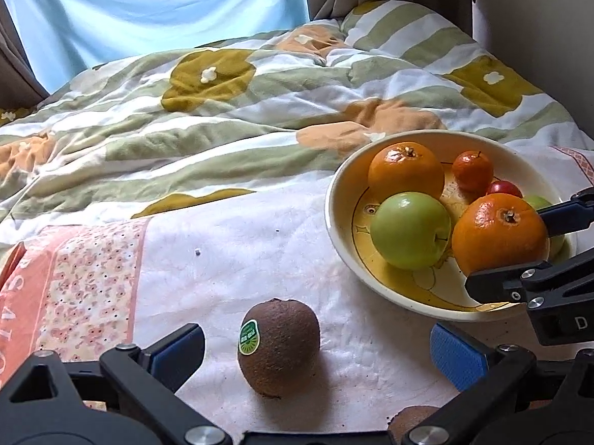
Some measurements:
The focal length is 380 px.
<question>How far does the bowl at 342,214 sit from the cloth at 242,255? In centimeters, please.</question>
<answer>8.6 centimeters.</answer>
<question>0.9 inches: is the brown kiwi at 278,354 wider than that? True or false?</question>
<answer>True.</answer>
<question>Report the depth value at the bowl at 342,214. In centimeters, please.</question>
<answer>29.1 centimeters.</answer>
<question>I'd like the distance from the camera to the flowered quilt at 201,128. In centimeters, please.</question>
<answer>73.8 centimeters.</answer>
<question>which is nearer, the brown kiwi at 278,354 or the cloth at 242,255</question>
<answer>The brown kiwi.</answer>
